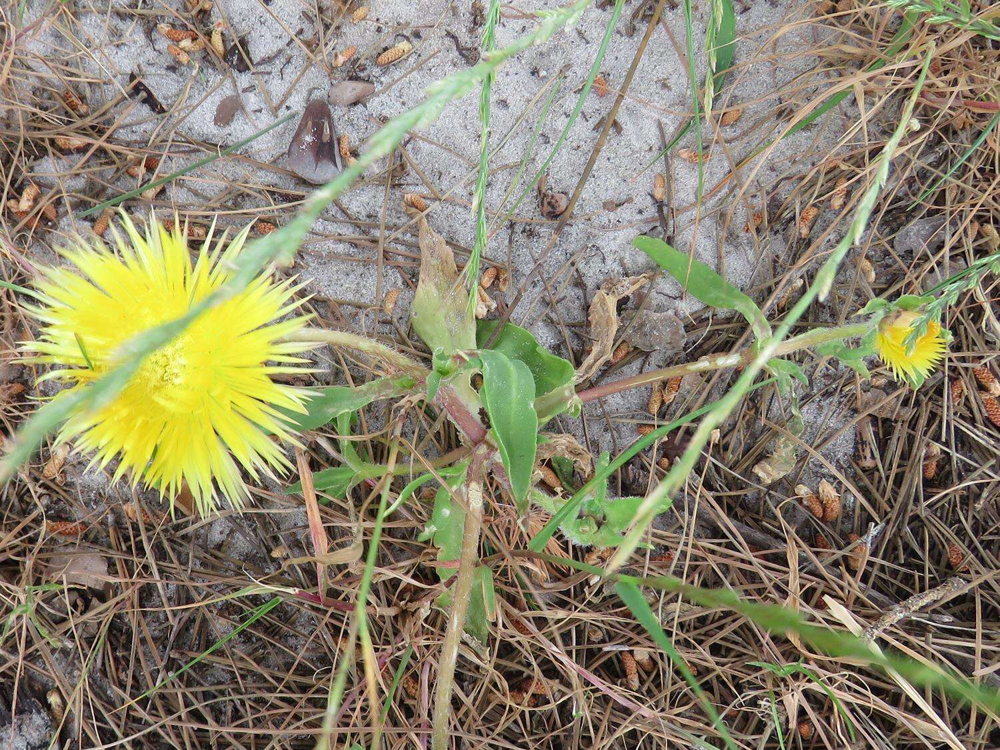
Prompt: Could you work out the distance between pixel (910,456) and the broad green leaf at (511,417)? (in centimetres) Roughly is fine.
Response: 11 cm

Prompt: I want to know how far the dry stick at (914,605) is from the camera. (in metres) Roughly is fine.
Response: 0.21 m

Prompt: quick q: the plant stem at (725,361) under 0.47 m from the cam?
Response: yes

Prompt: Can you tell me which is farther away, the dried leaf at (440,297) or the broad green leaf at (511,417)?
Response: the dried leaf

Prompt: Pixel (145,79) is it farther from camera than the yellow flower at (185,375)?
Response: yes

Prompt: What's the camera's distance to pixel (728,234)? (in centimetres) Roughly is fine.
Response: 23 cm

